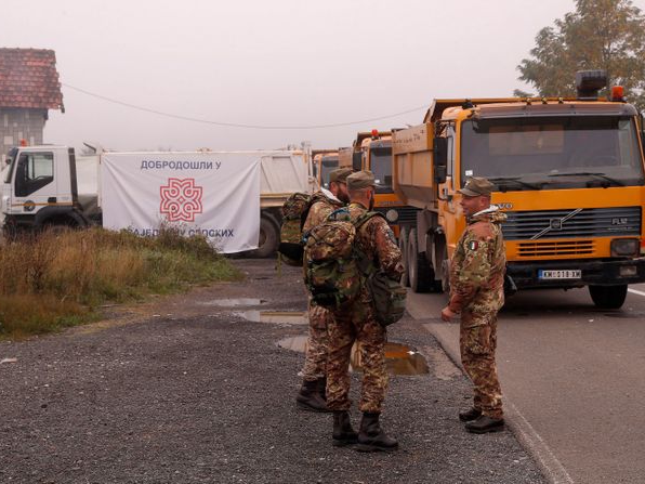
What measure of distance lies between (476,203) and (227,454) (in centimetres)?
229

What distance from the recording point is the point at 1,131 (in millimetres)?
34372

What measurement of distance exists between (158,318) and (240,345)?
2450 mm

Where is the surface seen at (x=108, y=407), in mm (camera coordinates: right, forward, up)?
(-1516, 6719, -1175)

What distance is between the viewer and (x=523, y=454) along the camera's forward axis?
219 inches

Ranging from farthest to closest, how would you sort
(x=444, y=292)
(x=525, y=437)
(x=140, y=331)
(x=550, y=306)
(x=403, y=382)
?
(x=444, y=292) > (x=550, y=306) > (x=140, y=331) > (x=403, y=382) > (x=525, y=437)

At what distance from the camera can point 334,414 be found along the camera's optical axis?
19.0ft

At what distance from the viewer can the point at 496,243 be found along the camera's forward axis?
20.2ft

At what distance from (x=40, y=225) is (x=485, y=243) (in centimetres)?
1691

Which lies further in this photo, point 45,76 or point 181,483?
point 45,76

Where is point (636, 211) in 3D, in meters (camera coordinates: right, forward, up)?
(3.77, 11.29, 0.36)

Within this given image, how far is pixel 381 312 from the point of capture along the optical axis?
549 centimetres

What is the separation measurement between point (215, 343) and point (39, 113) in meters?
27.6

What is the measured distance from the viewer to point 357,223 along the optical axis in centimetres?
555

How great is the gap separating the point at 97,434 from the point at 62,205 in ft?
53.9

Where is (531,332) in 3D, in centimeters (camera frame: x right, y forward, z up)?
(231, 1039, -100)

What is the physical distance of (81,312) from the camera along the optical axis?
11.2m

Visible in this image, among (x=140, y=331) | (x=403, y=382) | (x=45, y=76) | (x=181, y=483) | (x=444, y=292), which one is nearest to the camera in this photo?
(x=181, y=483)

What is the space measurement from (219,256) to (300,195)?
41.1ft

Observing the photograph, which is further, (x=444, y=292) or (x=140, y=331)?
(x=444, y=292)

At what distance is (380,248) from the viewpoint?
18.0 feet

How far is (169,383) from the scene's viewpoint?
751 centimetres

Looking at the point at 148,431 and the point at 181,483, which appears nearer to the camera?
the point at 181,483
